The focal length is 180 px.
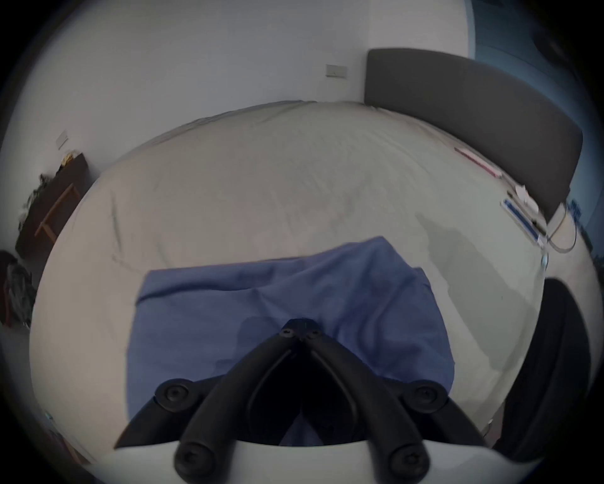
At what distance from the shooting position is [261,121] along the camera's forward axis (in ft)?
1.803

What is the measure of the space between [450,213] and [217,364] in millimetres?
351

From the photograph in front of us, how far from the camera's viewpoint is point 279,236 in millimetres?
190

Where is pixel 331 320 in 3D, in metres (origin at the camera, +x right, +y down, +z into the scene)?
(0.022, 0.060, 0.128)

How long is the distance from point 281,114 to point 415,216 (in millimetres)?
705

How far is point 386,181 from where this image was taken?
0.869 ft

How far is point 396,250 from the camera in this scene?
17.5 centimetres

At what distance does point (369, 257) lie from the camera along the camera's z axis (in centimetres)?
15.4

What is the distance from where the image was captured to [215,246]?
0.182 metres

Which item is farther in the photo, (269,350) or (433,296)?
(433,296)

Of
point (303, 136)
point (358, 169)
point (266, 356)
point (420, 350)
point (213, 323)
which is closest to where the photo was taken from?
point (266, 356)

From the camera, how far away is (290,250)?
0.583 ft

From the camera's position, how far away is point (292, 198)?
0.762ft

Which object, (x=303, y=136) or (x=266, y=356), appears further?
(x=303, y=136)

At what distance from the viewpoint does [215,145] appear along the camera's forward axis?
0.404 meters

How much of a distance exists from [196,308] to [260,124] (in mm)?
597

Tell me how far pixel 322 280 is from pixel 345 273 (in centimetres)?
2.0

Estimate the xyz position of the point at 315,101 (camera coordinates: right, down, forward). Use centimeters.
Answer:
(9.1, -93.2, 94.5)

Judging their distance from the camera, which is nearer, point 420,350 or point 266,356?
point 266,356

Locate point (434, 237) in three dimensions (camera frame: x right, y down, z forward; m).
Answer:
(0.167, -0.006, 0.187)

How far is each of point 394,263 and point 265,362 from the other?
137 mm

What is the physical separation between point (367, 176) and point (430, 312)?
0.227 m

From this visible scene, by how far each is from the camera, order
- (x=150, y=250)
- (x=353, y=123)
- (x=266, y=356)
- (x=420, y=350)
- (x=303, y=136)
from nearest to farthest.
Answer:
(x=266, y=356)
(x=420, y=350)
(x=150, y=250)
(x=303, y=136)
(x=353, y=123)
